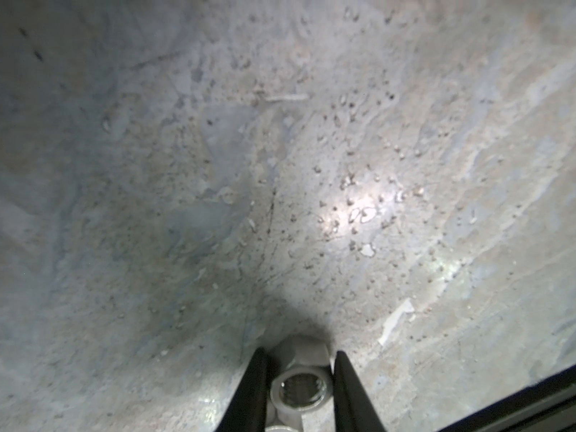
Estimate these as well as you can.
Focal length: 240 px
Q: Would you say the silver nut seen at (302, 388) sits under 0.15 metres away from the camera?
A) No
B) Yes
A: B
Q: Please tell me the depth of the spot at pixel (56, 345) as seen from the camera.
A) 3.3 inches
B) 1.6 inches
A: A
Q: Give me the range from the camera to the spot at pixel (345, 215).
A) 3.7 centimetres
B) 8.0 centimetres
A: B
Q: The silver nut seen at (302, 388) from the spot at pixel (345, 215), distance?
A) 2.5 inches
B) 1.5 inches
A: A
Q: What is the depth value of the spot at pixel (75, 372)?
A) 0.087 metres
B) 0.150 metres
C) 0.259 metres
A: A
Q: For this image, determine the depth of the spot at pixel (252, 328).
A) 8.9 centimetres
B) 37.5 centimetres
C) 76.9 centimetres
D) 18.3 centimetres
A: A
